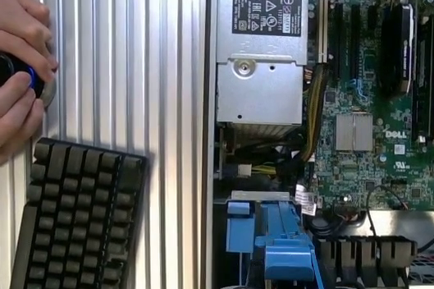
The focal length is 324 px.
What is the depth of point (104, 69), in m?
0.40
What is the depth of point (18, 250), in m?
0.36
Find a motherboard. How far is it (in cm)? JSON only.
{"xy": [410, 110], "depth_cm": 39.5}
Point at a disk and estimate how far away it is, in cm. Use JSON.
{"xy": [291, 282], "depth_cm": 12.9}
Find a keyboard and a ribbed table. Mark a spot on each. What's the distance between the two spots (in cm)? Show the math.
Keyboard: pixel (70, 242), depth ≈ 36.7 cm
Ribbed table: pixel (165, 94), depth ≈ 40.1 cm
Gap in the image plane ≈ 20.4 cm
Depth gap = 40.1 − 36.7 = 3.4 cm
Distance = √(gap in the image plane² + depth gap²) = √(20.4² + 3.4²) = 20.7 cm
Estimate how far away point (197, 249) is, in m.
0.41
